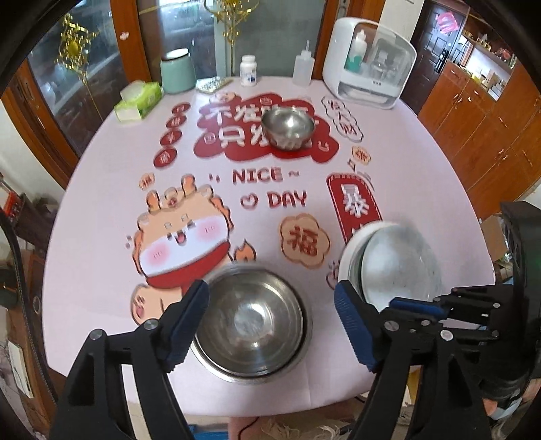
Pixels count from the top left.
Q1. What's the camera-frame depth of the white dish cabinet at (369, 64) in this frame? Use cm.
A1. 43.4 centimetres

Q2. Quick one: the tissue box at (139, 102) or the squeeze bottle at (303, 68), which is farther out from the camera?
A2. the squeeze bottle

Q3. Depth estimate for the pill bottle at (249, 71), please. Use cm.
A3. 49.1 centimetres

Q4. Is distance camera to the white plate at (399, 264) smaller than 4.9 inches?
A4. nope

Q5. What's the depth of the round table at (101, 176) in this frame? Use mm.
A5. 362 millimetres

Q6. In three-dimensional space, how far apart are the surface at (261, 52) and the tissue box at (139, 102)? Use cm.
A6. 44.4 centimetres

